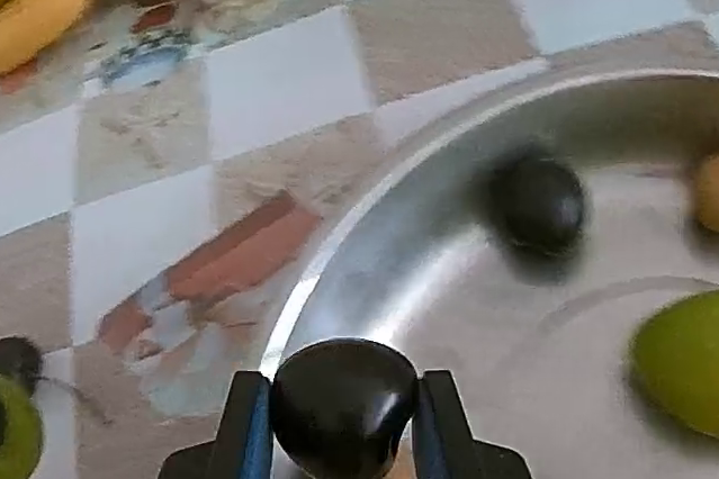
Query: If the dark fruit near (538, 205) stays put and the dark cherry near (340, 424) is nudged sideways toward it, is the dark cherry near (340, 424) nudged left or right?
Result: right
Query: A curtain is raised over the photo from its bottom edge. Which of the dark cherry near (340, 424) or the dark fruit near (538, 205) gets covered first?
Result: the dark cherry
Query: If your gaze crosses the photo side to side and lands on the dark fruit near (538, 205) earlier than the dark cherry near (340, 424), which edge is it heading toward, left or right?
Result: left
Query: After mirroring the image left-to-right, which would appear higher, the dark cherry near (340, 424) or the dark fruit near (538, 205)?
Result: the dark fruit
